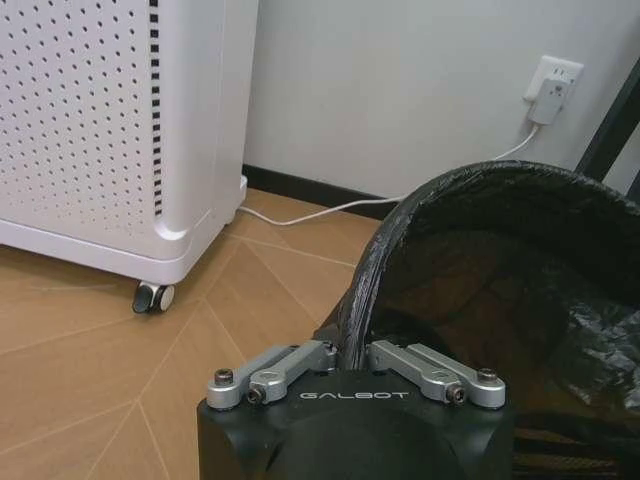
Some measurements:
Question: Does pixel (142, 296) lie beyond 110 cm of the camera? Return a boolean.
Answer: false

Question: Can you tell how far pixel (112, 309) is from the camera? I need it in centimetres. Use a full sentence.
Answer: In this image, the depth of pixel (112, 309) is roughly 58.2 cm.

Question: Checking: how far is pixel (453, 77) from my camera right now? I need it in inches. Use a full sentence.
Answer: Seen from the camera, pixel (453, 77) lies at a depth of 32.3 in.

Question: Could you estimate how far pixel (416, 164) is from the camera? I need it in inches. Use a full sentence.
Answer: The range from the camera to pixel (416, 164) is 36.2 in.

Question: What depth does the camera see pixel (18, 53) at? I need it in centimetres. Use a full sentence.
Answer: Pixel (18, 53) is at a depth of 42.3 cm.

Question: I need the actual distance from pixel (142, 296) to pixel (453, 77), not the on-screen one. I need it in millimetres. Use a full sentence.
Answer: The direct distance between pixel (142, 296) and pixel (453, 77) works out to 727 mm.

